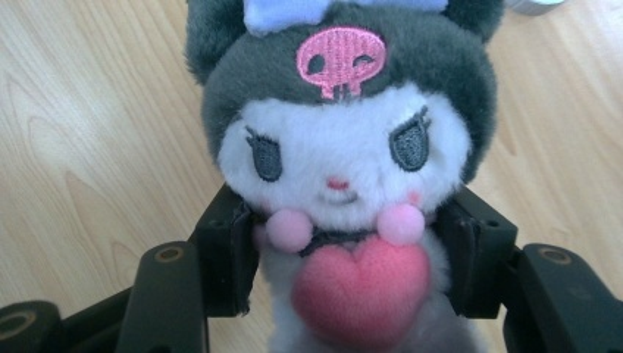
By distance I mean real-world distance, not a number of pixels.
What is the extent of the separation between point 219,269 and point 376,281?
0.116ft

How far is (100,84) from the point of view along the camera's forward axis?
21.4cm

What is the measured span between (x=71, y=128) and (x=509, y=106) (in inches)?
12.07

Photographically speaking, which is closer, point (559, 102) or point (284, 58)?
point (284, 58)

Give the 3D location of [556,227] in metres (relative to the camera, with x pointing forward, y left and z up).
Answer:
(0.237, -0.183, -0.038)

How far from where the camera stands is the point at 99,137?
0.707 ft

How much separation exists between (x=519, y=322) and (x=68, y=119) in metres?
0.263

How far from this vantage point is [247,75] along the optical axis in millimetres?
70

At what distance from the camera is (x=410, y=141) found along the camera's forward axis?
6.9cm

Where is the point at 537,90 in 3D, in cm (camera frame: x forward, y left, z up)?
(23.0, -16.4, 6.2)

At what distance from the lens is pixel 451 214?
7.7 cm

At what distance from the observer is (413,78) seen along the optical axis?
0.218 ft

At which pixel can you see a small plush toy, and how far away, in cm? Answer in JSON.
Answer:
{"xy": [341, 156], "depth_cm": 6.9}

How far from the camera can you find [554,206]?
0.774 feet

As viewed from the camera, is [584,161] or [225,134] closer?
[225,134]

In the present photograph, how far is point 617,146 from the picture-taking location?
23.6 centimetres

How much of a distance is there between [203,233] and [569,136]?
0.272 m

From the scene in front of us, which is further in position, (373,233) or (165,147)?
(165,147)
